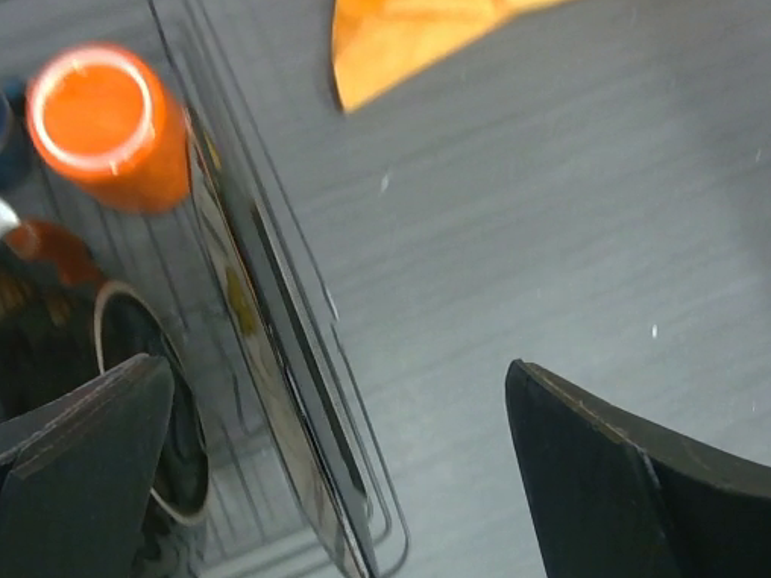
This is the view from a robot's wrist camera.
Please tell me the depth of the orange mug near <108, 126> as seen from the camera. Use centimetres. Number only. 34.9
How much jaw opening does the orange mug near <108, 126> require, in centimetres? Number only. 7.8
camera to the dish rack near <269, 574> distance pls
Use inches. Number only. 16.9
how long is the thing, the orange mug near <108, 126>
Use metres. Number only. 0.119
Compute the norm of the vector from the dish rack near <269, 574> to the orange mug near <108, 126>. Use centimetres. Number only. 32.2
